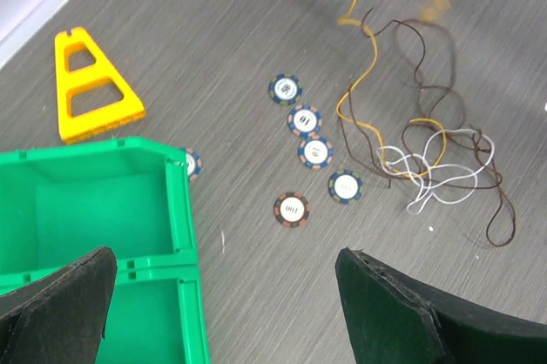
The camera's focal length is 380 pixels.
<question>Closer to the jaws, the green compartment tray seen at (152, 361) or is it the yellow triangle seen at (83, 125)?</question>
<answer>green compartment tray</answer>
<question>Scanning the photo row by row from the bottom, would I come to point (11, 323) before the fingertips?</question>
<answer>yes</answer>
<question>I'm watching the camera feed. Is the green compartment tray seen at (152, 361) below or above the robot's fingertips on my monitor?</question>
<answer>below</answer>
